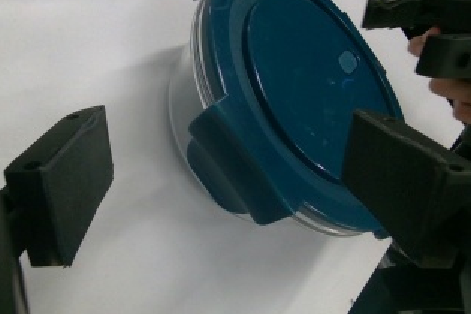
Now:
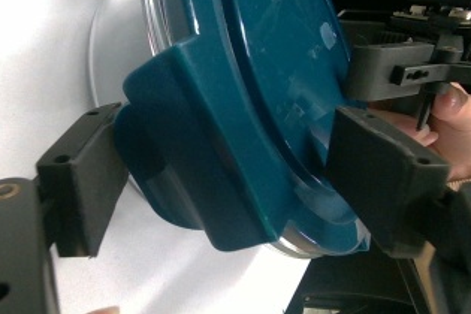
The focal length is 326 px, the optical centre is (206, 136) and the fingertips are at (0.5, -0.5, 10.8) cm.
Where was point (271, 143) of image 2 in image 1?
[288, 152]
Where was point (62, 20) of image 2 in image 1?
[147, 87]
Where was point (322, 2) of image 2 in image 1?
[343, 35]
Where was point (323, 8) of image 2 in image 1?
[344, 39]
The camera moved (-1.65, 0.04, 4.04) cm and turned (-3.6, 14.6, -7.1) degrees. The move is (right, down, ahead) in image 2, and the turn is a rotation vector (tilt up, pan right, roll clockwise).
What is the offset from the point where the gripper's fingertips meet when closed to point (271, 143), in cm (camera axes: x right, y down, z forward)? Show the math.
Match in image 1: (288, 152)
Lens distortion: small
With the camera's turn undone = (288, 152) rotated by (3.6, -14.6, 7.1) degrees = (202, 136)
Shift in x = 202 - 271 = -69 px
Pixels from centre = 202 - 206 = -4 px
Depth = (focal length × move right - pixels from centre × move ahead) / shift = (326 × (-1.65) - (-4) × 4.04) / (-69) = (-537.9 - (-16.16)) / (-69) = -521.74 / (-69) = 7.6 cm
Right of the camera = (x - centre x) × depth / focal length = (271 - 206) × 7.6 / 326 = 1.5 cm
Down from the camera = (y - centre y) × depth / focal length = (143 - 136) × 7.6 / 326 = 0.2 cm
Offset = (right, down, depth) - fingertips = (1.5, 0.2, 7.6) - (0.5, -0.5, 10.8) = (1.0, 0.7, -3.2) cm
Is that point where the fingertips would close? maybe
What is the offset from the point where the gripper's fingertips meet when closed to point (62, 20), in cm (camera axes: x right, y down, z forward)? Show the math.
Match in image 1: (147, 87)
Lens distortion: small
With the camera's turn undone = (147, 87) rotated by (3.6, -14.6, 7.1) degrees = (63, 48)
Shift in y = 48 - 20 = 28 px
Pixels from centre = 48 - 136 = -88 px
Depth = (focal length × move down - pixels from centre × move ahead) / shift = (326 × 0.04 - (-88) × 4.04) / 28 = (13.04 - (-355.52)) / 28 = 368.56 / 28 = 13.2 cm
Right of the camera = (x - centre x) × depth / focal length = (62 - 206) × 13.2 / 326 = -5.8 cm
Down from the camera = (y - centre y) × depth / focal length = (20 - 136) × 13.2 / 326 = -4.7 cm
Offset = (right, down, depth) - fingertips = (-5.8, -4.7, 13.2) - (0.5, -0.5, 10.8) = (-6.3, -4.2, 2.4) cm
Is that point where the fingertips would close? no
